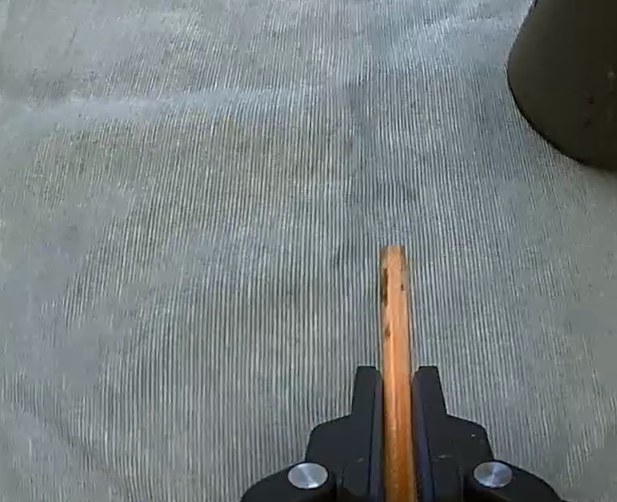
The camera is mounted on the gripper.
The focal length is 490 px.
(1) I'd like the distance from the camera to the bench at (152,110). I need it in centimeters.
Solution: Estimated at 16.5 cm.
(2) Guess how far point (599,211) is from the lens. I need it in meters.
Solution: Maybe 0.145 m.
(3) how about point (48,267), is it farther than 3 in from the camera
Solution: yep
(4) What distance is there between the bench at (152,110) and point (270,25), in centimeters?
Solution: 5.9 cm or so.
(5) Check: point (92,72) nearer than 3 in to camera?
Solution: nope
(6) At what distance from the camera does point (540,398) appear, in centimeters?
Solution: The depth is 12.2 cm.
